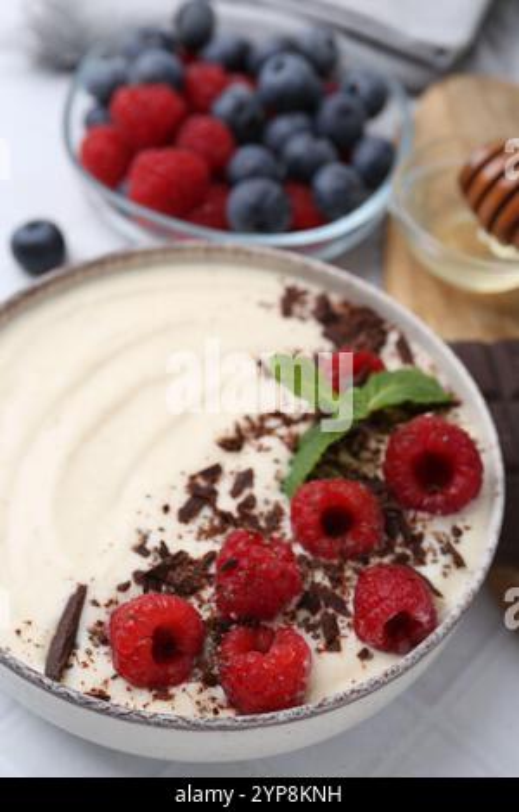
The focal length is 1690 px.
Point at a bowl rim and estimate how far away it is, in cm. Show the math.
Pixel: (239, 239)
Edges: (73, 166), (388, 194)
Size in pixels = sqrt((388 - 73)^2 + (194 - 166)^2) = 316 px
Actual size: about 8.0 cm
Depth = focal length * actual size / size in pixels = 1690 * 8.0 / 316 = 42.8 cm
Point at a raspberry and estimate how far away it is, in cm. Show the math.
Pixel: (433, 465)
Edges: (393, 432), (473, 498)
Size in pixels = sqrt((473 - 393)^2 + (498 - 432)^2) = 104 px
Actual size: about 2.1 cm
Depth = focal length * actual size / size in pixels = 1690 * 2.1 / 104 = 34.1 cm
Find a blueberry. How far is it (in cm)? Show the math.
Pixel: (258, 206)
Edges: (227, 204), (289, 211)
Size in pixels = sqrt((289 - 227)^2 + (211 - 204)^2) = 62 px
Actual size: about 1.6 cm
Depth = focal length * actual size / size in pixels = 1690 * 1.6 / 62 = 43.6 cm
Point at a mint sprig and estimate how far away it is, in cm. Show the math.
Pixel: (360, 399)
Edges: (303, 434), (435, 379)
Size in pixels = sqrt((435 - 303)^2 + (434 - 379)^2) = 143 px
Actual size: about 3.0 cm
Depth = focal length * actual size / size in pixels = 1690 * 3.0 / 143 = 35.5 cm
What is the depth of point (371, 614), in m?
0.324
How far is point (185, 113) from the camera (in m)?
0.454
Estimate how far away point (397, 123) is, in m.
0.468
